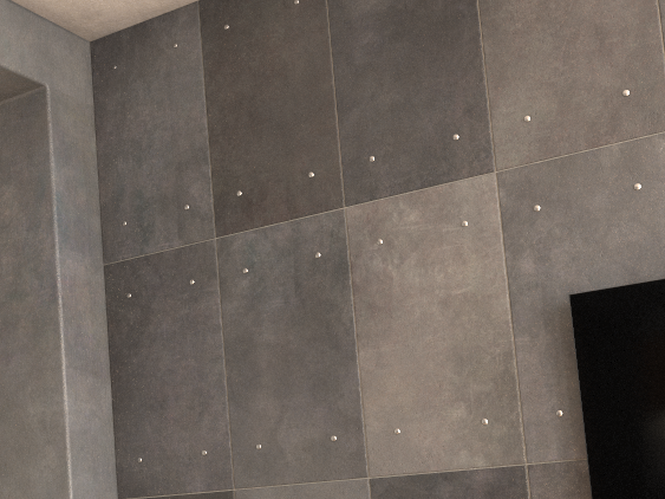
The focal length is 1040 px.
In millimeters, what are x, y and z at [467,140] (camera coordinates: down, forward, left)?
(-379, 3830, -471)

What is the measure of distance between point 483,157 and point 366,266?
566 mm

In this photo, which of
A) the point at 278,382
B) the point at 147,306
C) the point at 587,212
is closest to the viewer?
the point at 587,212

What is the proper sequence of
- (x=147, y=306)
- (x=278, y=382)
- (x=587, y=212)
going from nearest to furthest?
(x=587, y=212)
(x=278, y=382)
(x=147, y=306)

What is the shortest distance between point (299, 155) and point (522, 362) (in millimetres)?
1207

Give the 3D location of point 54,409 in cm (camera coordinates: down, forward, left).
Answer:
(64, 411, 112)

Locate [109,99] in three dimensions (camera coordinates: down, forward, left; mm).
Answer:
(-652, 4630, 979)

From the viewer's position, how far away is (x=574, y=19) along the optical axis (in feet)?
12.2

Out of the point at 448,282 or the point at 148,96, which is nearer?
the point at 448,282

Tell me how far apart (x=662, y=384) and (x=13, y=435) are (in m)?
2.53

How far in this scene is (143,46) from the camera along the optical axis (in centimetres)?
459

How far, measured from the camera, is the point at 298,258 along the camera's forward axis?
160 inches

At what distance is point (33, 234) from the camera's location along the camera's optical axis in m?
4.32

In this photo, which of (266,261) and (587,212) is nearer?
(587,212)

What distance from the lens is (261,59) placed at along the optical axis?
4293 mm

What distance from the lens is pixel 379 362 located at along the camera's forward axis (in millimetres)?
3828

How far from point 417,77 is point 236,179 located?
2.70ft

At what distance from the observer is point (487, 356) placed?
3.65 metres

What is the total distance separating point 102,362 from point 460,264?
160cm

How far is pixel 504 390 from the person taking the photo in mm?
3600

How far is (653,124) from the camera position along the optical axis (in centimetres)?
355

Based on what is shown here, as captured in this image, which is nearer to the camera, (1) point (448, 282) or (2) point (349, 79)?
(1) point (448, 282)

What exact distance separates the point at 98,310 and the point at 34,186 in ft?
1.90
